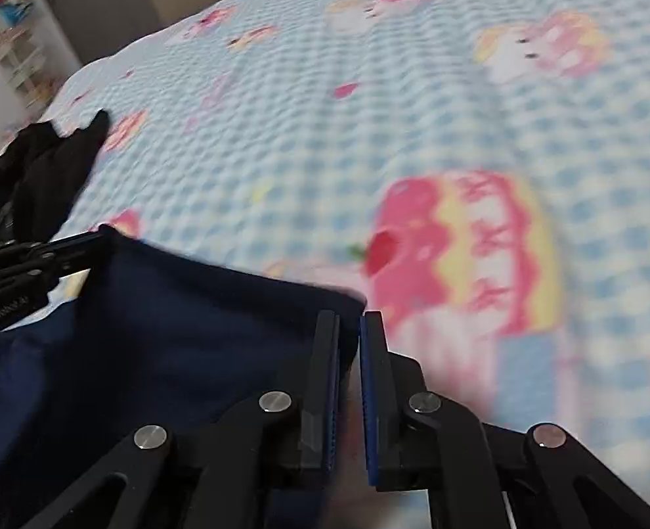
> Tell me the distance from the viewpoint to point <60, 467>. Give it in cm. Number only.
17.7
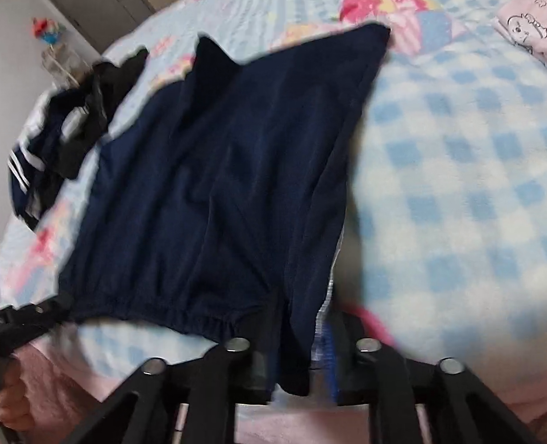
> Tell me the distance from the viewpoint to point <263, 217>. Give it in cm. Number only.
13.9
